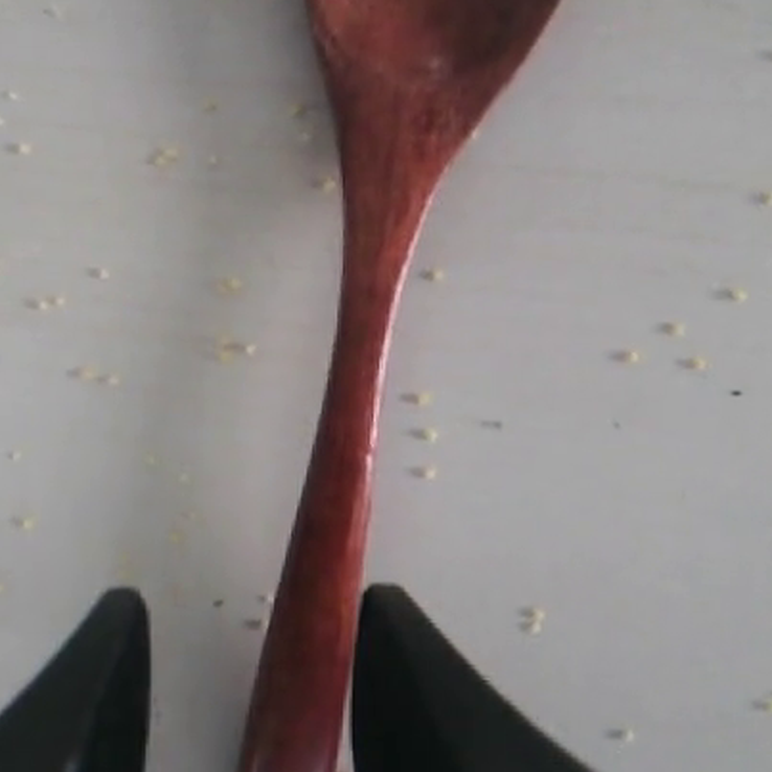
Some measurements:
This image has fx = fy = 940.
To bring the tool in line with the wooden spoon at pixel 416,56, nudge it right.
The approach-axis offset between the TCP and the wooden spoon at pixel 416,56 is 4.4 cm.
